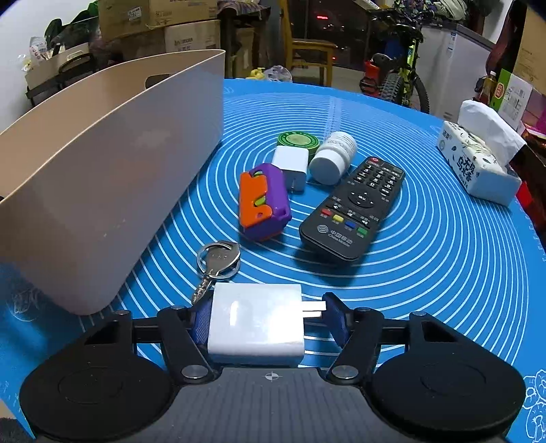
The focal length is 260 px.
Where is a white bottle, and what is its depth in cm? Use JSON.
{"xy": [332, 159], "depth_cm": 22.6}
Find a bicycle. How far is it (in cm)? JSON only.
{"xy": [393, 80], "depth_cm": 54.4}
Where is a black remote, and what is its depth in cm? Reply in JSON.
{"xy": [342, 228], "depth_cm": 18.1}
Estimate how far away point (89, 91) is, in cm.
23.1
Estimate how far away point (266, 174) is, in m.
0.21
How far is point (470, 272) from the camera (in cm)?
18.1
